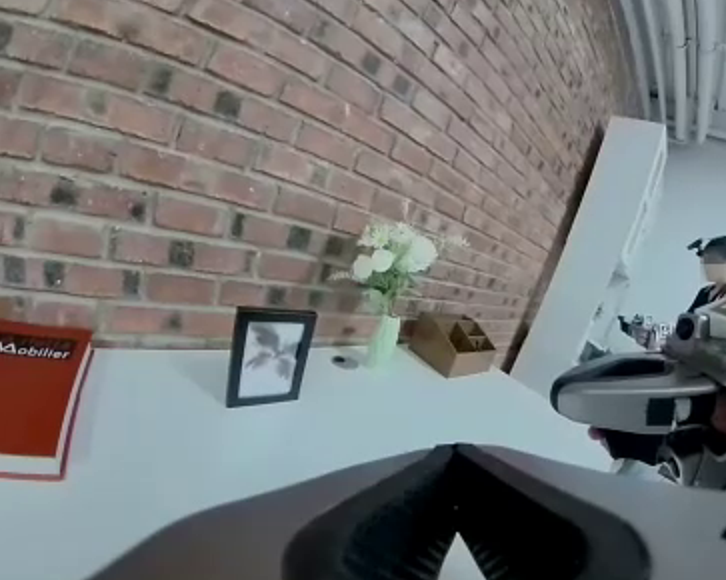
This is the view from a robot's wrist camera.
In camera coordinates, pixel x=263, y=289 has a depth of 57.7 cm.
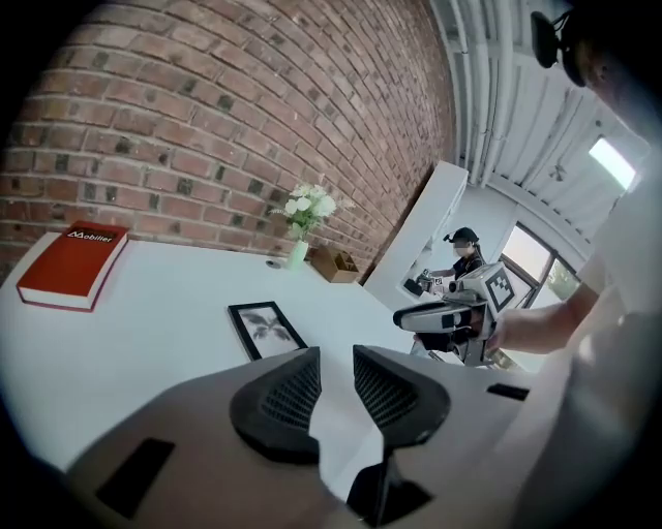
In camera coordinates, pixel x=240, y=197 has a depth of 41.0 cm.
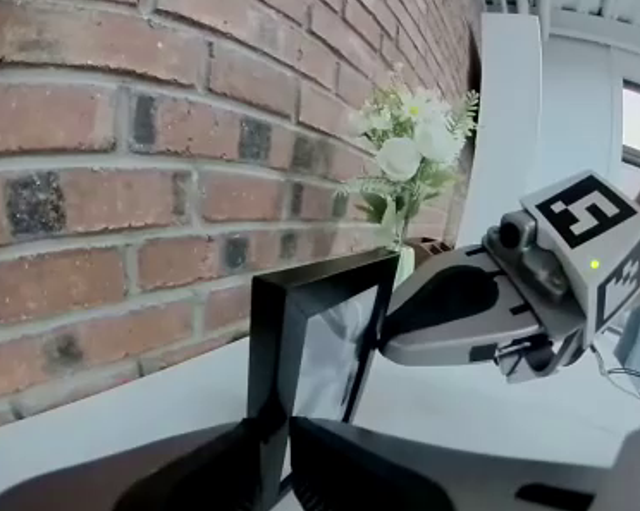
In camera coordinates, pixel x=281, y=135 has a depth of 28.0 cm.
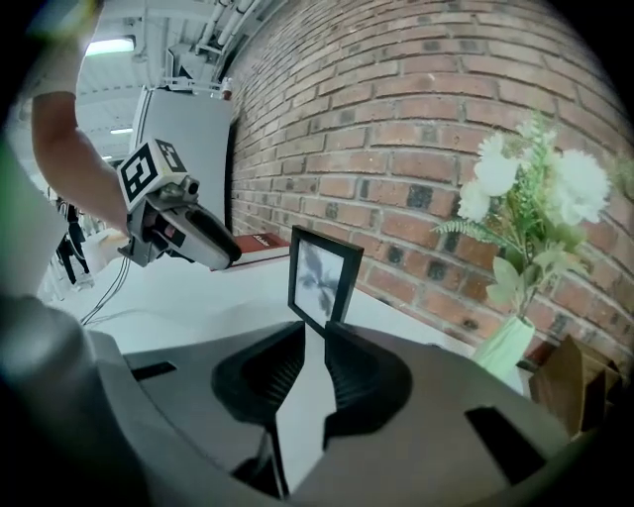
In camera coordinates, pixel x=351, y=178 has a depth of 31.8 cm.
